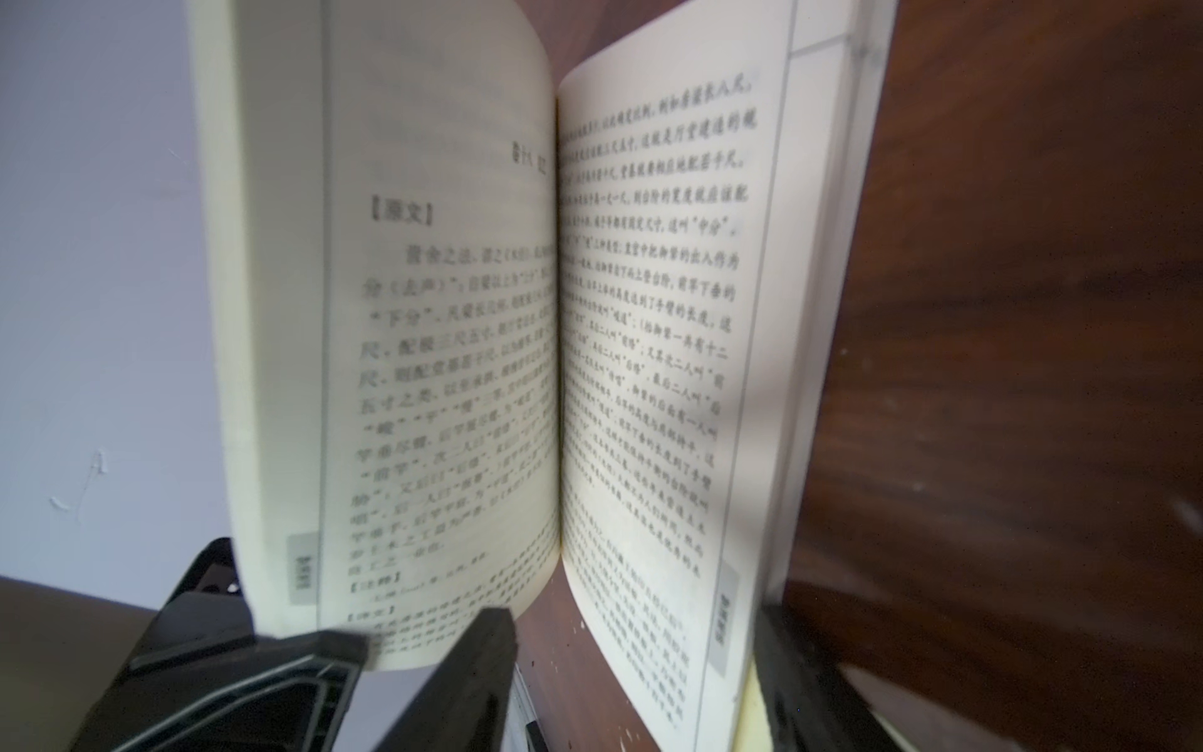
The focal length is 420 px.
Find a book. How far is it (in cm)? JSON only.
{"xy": [528, 280], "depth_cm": 13.4}
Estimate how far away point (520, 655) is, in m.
0.399
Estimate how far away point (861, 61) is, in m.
0.065
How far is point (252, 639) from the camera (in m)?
0.143
